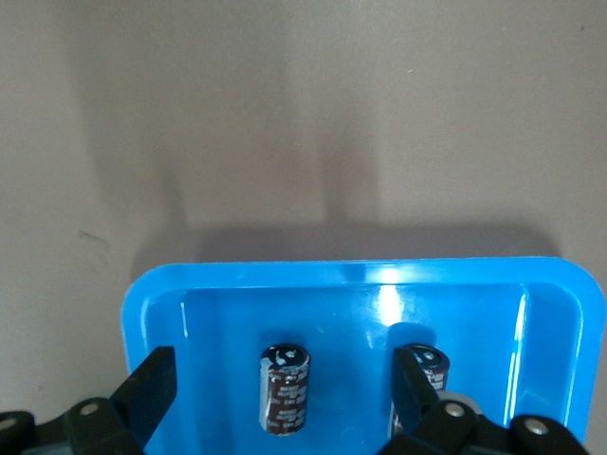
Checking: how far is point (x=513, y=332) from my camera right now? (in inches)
9.0 inches.
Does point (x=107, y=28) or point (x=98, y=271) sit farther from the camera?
Point (x=98, y=271).
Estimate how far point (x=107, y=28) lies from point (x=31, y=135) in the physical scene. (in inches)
3.0 inches.
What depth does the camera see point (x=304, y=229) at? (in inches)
8.7 inches.
